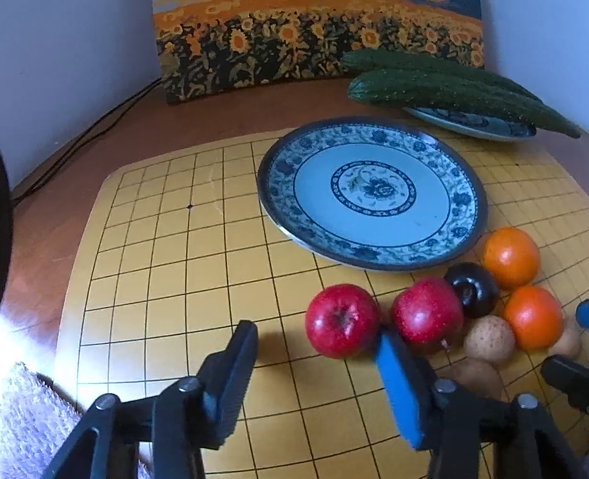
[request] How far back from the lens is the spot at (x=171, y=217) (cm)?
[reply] 18.2cm
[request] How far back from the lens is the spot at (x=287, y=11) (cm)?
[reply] 28.4cm
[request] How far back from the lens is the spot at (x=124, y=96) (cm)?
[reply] 34.2cm
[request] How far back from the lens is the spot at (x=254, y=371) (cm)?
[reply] 11.7cm
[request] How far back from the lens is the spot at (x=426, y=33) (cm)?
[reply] 31.6cm
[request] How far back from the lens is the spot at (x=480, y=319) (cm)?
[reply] 10.7cm
